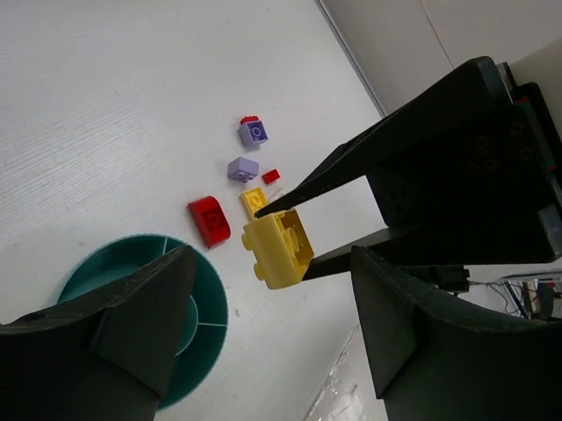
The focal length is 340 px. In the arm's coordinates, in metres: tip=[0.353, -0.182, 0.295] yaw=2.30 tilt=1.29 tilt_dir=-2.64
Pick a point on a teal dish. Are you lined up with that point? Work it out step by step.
Teal dish: pixel (119, 258)
Where the gripper would land if lowered vertically: (270, 252)
Error right in the picture: about -0.010 m
Error up in the picture: about 0.036 m
Picture right, in the arm's axes = (cos(yaw), sin(yaw)) = (cos(2.30), sin(2.30)) = (-0.666, 0.746)
Picture up, in the arm's axes = (-sin(yaw), cos(yaw)) = (-0.746, -0.666)
Move = error right * picture right + error up * picture up = -0.010 * (-0.666, 0.746) + 0.036 * (-0.746, -0.666) = (-0.020, -0.031) m
Goal = tip + move = (0.353, -0.182) + (-0.020, -0.031) = (0.333, -0.213) m
Length of the move = sqrt((-0.020)^2 + (-0.031)^2) = 0.037 m
Lined up (within 0.02 m)? 0.037 >= 0.02, so no
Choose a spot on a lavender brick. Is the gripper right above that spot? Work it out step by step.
Lavender brick: pixel (242, 168)
Where the gripper would land if lowered vertically: (270, 252)
Error right in the picture: about 0.128 m, after correcting for the viewing angle (in raw pixels, the point is left of the landing spot)
Error up in the picture: about 0.174 m
Picture right, in the arm's axes = (cos(yaw), sin(yaw)) = (cos(2.30), sin(2.30)) = (-0.666, 0.746)
Picture up, in the arm's axes = (-sin(yaw), cos(yaw)) = (-0.746, -0.666)
Move = error right * picture right + error up * picture up = 0.128 * (-0.666, 0.746) + 0.174 * (-0.746, -0.666) = (-0.215, -0.020) m
Goal = tip + move = (0.353, -0.182) + (-0.215, -0.020) = (0.138, -0.202) m
Length of the move = sqrt((-0.215)^2 + (-0.020)^2) = 0.216 m
Lined up (within 0.02 m)? 0.216 >= 0.02, so no
